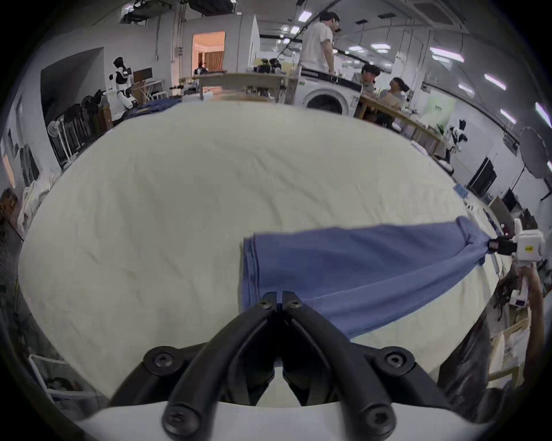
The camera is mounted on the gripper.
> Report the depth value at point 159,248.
Close to 15.8 cm.
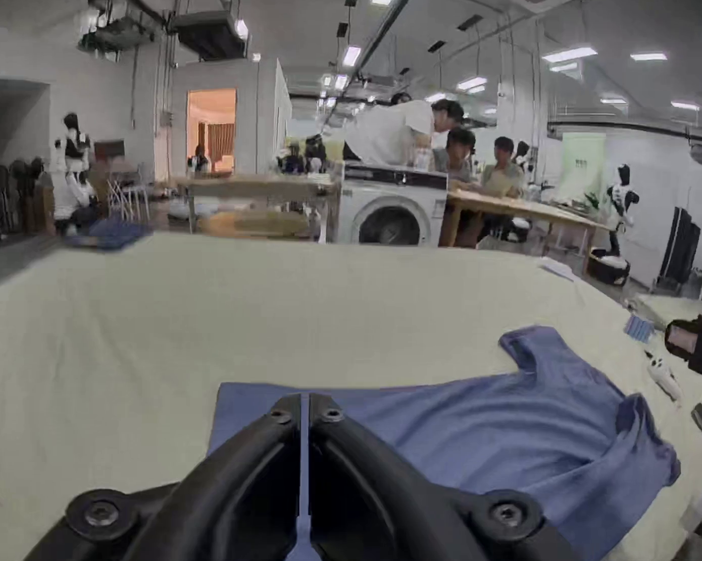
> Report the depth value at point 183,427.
Close to 25.0 cm.
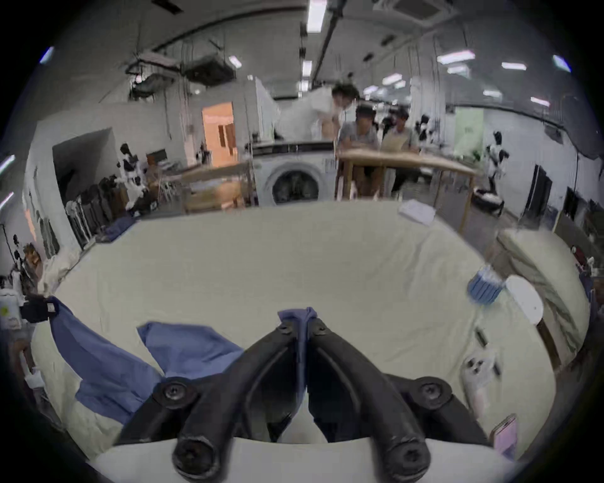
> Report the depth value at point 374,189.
Close to 188.2 cm.
